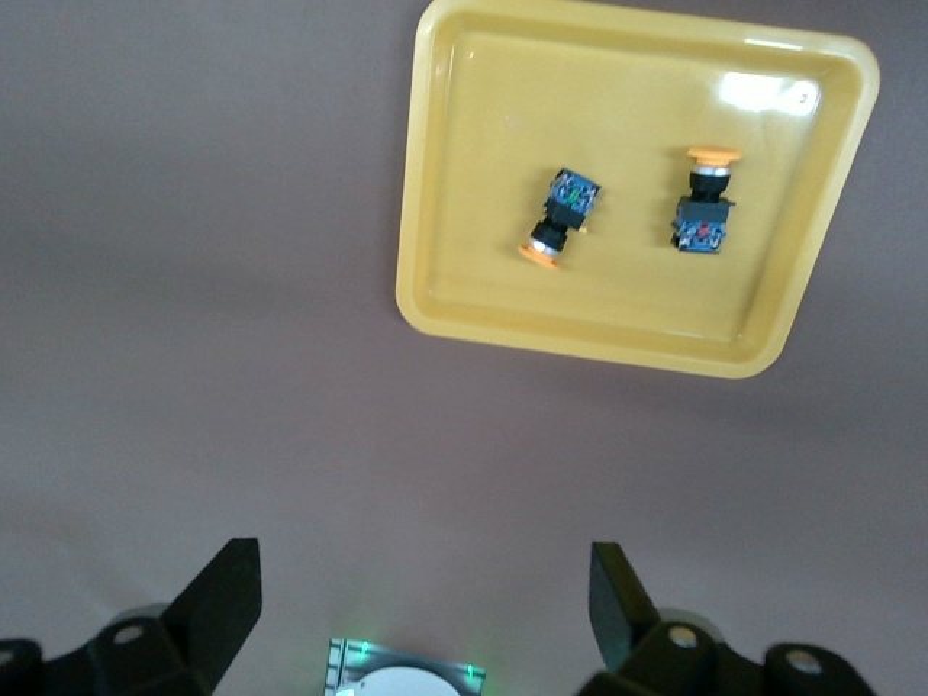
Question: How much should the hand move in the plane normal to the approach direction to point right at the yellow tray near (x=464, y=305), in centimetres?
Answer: Move 1.1 centimeters right and 6.0 centimeters up.

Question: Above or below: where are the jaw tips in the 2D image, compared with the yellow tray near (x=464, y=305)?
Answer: In the 2D image, the jaw tips are below the yellow tray near (x=464, y=305).

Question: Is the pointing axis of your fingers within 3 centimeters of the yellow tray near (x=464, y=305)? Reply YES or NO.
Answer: NO

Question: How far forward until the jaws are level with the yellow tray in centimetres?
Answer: Looks like 35.5 centimeters.

